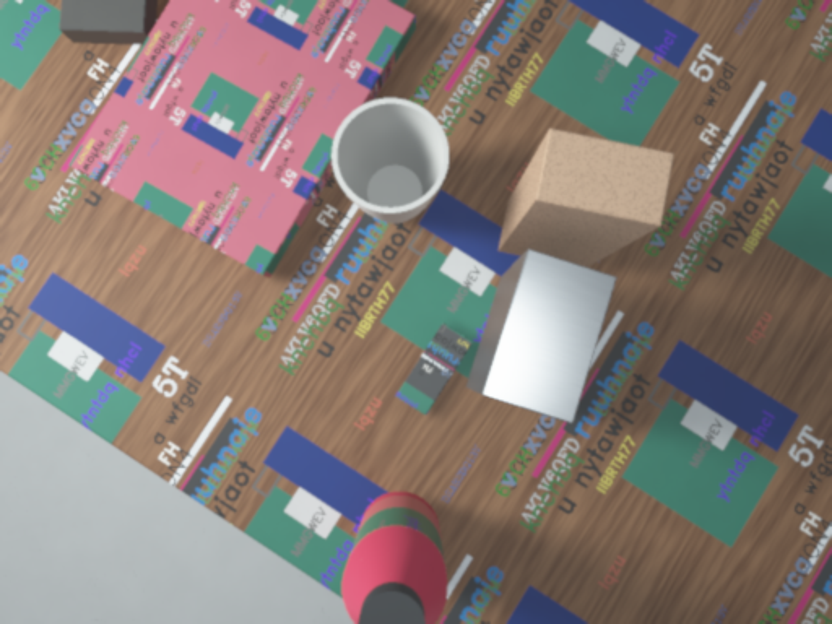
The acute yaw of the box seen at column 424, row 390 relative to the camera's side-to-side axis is 57 deg.
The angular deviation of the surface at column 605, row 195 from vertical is 90 deg.
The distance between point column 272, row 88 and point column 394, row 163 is 9.8 centimetres.
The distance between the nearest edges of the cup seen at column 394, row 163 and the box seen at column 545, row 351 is 6.3 centimetres.
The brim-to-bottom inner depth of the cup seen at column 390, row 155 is 8.3 centimetres.
